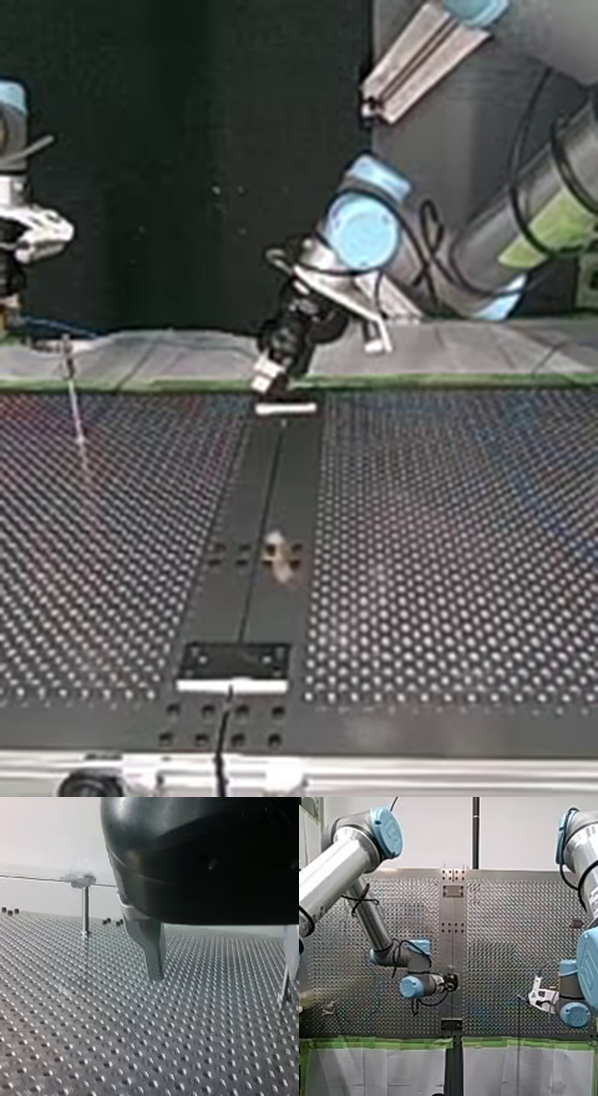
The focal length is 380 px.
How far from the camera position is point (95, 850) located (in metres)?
1.52

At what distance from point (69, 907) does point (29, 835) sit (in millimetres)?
354

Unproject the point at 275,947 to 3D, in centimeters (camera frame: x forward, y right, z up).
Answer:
(72.4, 24.9, -0.1)

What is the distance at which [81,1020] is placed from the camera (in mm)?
386

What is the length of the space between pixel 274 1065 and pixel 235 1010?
11.5cm

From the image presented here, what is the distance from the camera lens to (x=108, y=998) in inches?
17.38

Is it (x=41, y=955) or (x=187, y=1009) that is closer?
(x=187, y=1009)

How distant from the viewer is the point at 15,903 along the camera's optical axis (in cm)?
143.3

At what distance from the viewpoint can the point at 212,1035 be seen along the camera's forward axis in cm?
35.9

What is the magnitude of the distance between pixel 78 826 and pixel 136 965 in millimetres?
1077

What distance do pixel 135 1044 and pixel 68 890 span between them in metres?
1.11

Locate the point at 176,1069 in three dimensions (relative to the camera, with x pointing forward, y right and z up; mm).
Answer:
(301, 21, -99)

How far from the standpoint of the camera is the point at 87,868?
1.55 metres

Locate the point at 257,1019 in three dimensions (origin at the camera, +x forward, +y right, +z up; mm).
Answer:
(398, 116, -79)

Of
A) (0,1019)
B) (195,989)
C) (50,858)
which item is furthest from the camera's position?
(50,858)

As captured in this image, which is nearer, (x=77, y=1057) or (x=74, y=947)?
(x=77, y=1057)

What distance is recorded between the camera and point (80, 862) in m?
1.55

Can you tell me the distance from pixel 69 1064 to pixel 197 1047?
0.359ft

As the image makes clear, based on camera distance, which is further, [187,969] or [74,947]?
[74,947]

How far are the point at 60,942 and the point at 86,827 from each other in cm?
94.2

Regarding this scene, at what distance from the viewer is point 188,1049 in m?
0.33

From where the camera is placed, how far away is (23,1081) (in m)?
0.28

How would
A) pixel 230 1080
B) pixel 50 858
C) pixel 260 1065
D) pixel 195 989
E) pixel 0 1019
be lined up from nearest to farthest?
pixel 230 1080
pixel 260 1065
pixel 0 1019
pixel 195 989
pixel 50 858
